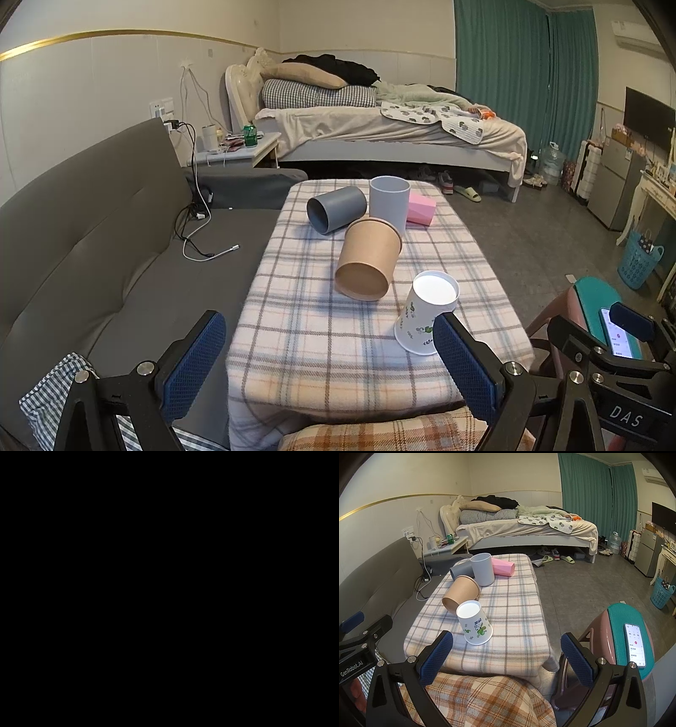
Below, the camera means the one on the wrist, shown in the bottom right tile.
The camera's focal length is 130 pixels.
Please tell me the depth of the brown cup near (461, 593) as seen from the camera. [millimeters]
Around 325 mm.
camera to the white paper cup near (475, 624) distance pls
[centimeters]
Around 24.5 cm.
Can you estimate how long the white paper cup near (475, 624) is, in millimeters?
Around 101 mm.
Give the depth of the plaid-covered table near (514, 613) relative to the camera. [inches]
Around 13.4 in.
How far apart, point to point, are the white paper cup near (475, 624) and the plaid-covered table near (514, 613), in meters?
Around 0.125 m.
